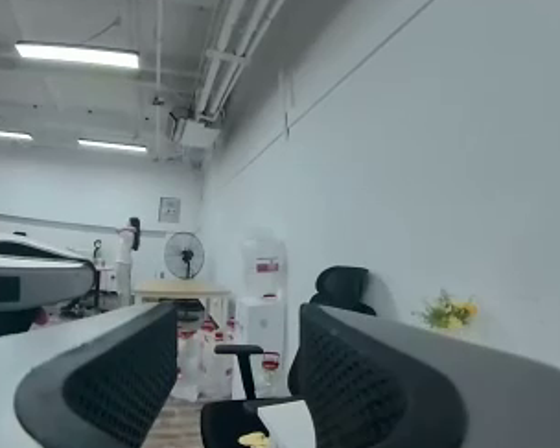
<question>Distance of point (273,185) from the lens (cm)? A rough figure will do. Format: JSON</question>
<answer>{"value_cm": 240}</answer>
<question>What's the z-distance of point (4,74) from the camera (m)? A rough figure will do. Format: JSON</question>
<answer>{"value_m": 2.71}</answer>
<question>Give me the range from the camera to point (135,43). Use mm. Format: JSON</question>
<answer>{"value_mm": 2698}</answer>
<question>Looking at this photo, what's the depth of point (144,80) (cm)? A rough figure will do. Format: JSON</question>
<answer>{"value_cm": 321}</answer>
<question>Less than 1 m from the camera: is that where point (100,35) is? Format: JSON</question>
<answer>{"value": false}</answer>
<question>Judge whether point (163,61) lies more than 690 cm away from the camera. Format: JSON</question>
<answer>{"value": false}</answer>
